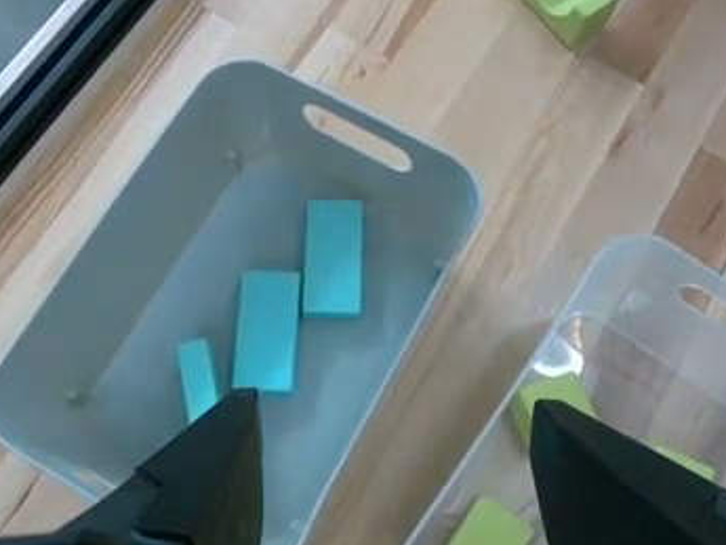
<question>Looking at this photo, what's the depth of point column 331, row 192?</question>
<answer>0.37 metres</answer>
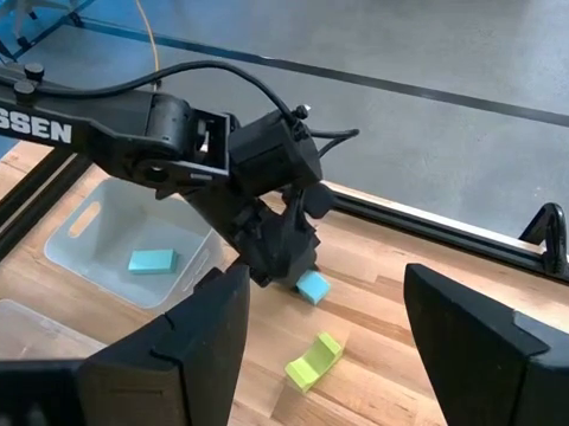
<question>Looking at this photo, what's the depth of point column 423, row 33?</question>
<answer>2.20 metres</answer>
